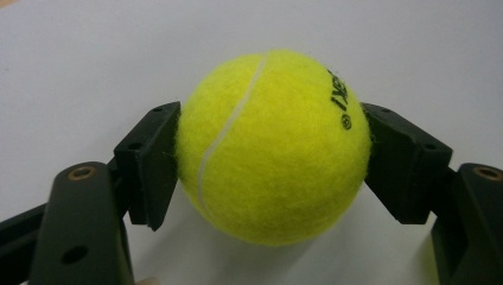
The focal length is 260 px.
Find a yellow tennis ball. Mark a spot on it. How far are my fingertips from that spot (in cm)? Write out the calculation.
Where the fingertips would meet: pixel (262, 131), depth ≈ 10.8 cm
Yellow tennis ball: pixel (279, 119), depth ≈ 7.3 cm
Ahead = object depth − fingertip depth = 7.3 − 10.8 = -3.5 cm
Right of the fingertips ≈ 0.3 cm
Down from the fingertips ≈ -0.2 cm
Distance = √(ahead² + right² + down²) = √((-3.5)² + 0.3² + (-0.2)²) = 3.5 cm
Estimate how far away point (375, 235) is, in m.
0.12
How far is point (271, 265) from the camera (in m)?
0.11
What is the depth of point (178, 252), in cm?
10.7
